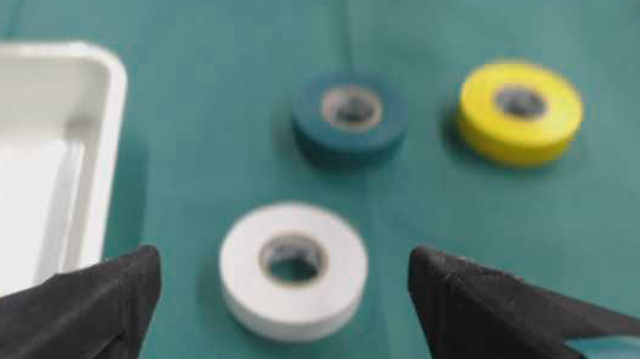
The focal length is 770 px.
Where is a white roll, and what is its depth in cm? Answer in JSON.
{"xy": [285, 310], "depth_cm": 37.8}
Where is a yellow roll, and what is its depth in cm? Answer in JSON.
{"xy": [520, 111], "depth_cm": 47.8}
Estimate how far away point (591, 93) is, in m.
0.517
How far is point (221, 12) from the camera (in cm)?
56.0
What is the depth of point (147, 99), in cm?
49.8
